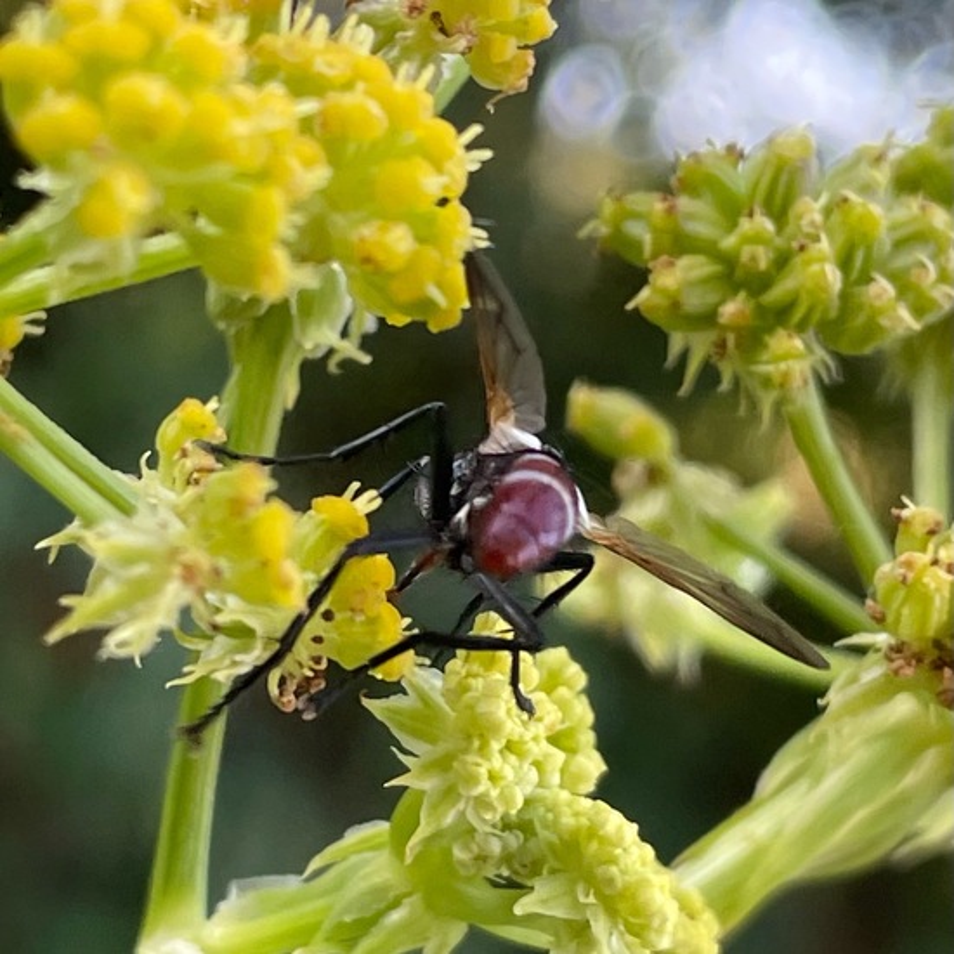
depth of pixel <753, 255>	0.073 m
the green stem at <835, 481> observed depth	0.075 m
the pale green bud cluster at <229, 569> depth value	0.055 m
